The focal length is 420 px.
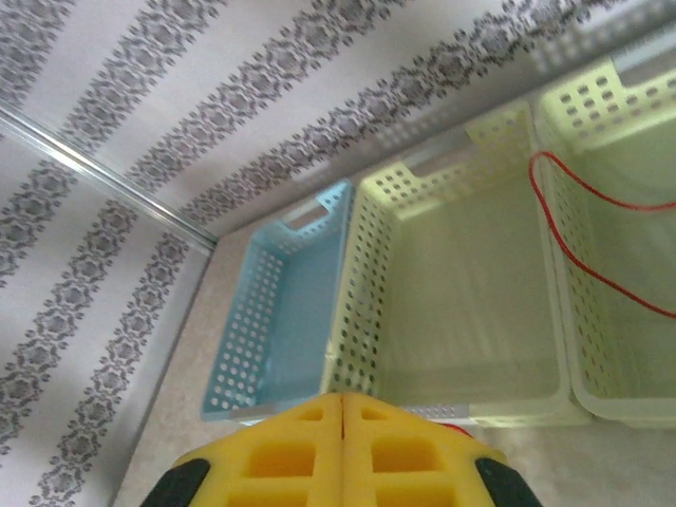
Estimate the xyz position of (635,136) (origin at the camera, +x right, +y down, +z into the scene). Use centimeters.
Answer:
(27.5, -11.2, 38.1)

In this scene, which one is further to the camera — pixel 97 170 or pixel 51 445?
pixel 97 170

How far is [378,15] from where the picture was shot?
0.500 meters

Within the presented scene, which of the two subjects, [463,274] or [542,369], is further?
[463,274]

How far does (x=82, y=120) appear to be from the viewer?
757 mm

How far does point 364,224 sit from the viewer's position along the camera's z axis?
0.493 m

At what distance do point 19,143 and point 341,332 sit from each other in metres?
0.766

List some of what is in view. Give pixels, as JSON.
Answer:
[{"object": "separate red cable", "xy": [590, 270]}]

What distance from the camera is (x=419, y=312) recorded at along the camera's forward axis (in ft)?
1.480

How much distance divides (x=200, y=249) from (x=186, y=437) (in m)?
0.479

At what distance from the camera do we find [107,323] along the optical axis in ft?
2.680

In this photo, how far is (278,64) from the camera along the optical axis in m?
0.584

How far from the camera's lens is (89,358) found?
0.778m

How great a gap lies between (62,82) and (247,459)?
32.75 inches

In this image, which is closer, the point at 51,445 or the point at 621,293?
the point at 621,293

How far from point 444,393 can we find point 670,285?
19.7 cm

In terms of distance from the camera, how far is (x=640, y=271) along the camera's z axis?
0.321 meters

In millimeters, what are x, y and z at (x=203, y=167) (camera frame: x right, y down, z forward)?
(-261, -176, 803)
